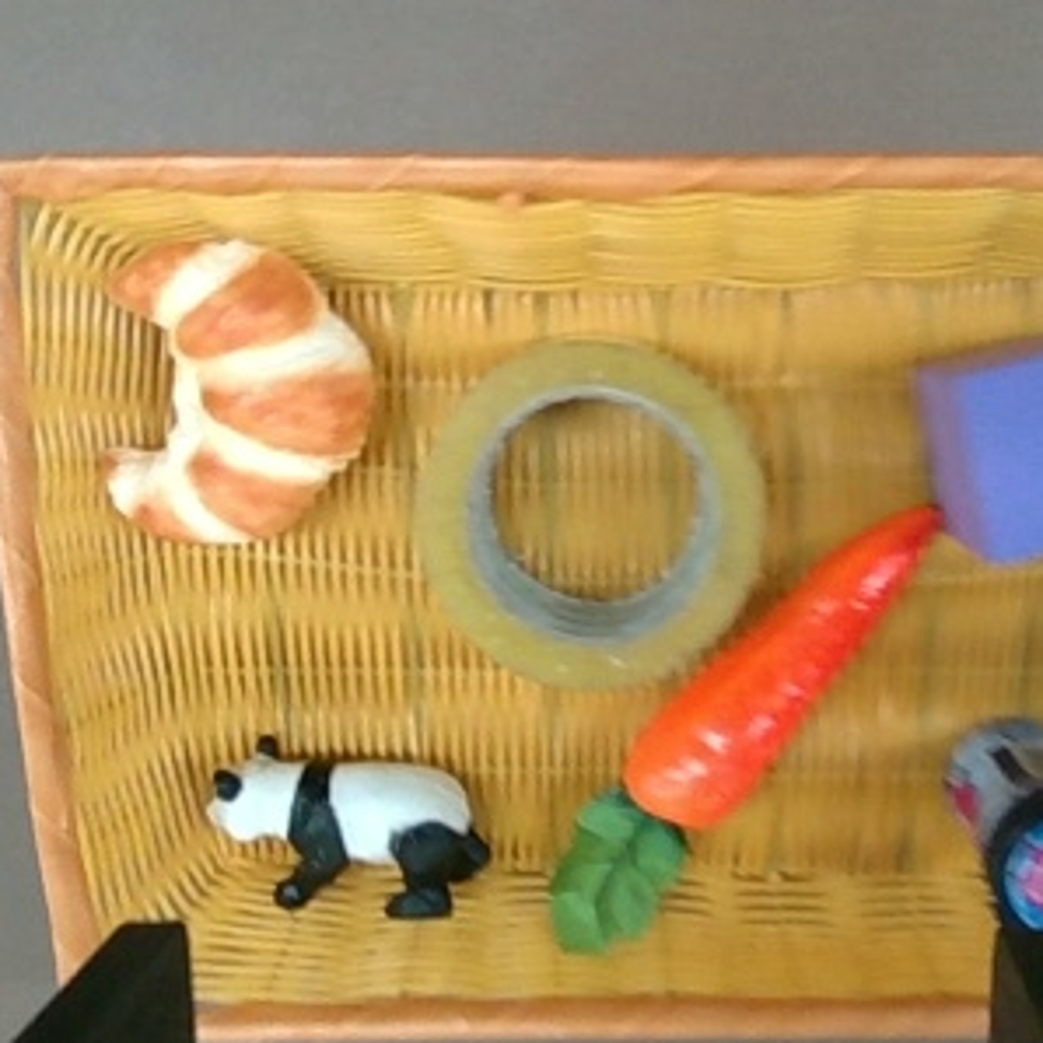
(1) Which side border of the image, left or right, has less space between it and the carrot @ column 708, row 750? Answer in JSON.
Solution: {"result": "right"}
(2) If this photo were cropped to just its left half, would most of the carrot survive the crop? Answer in JSON.
Solution: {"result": "no"}
(3) If a report wrongly lists one of the tape or the basket @ column 799, row 285 as the larger, which one does it list? Answer in JSON.
Solution: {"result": "the tape"}
(4) With only rightward moves allowed in the camera's view, which of the croissant or the tape should be moved to close the gap between them? Answer in JSON.
Solution: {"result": "the croissant"}
(5) Hooking the basket @ column 799, row 285 and towing it leftward across the picture would take it which way, toward the centre or away from the centre? Answer in JSON.
Solution: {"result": "toward the centre"}
(6) If the two vertical halves of the frame changed places, would the part of the basket @ column 799, row 285 be found to the right of the centre line? Answer in JSON.
Solution: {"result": "no"}
